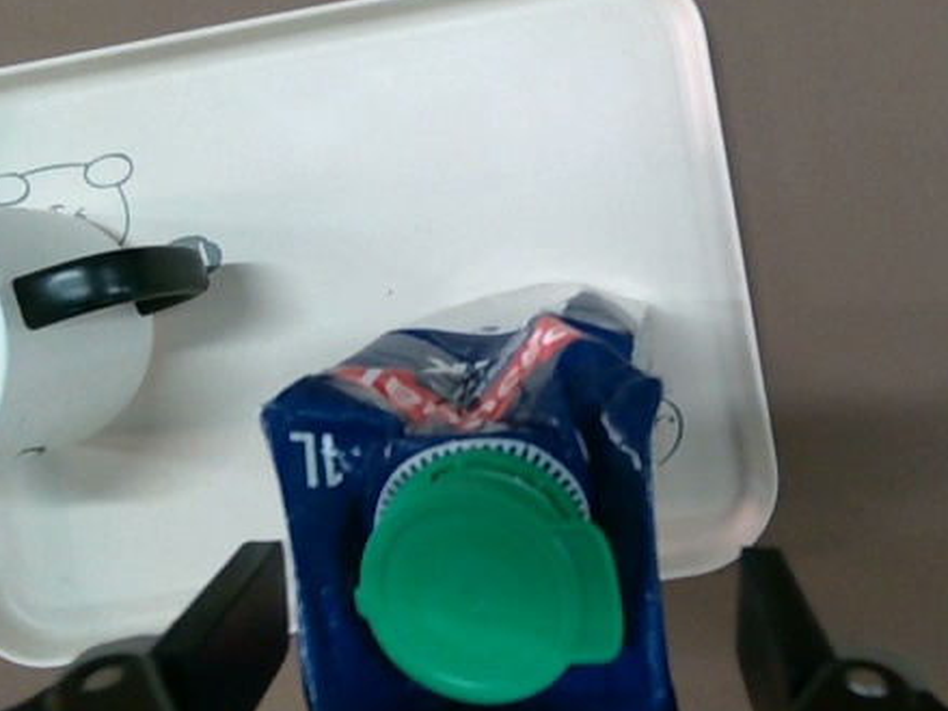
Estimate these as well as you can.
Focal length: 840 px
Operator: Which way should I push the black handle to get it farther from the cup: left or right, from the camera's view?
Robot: right
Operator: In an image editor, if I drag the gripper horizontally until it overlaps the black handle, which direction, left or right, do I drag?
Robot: left
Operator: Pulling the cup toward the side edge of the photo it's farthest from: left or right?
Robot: right
